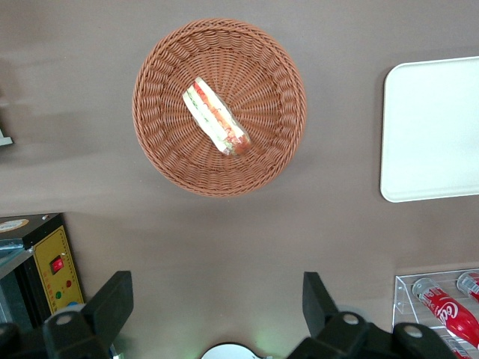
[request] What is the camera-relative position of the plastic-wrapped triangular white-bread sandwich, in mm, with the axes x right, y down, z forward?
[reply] (-44, -106, 457)
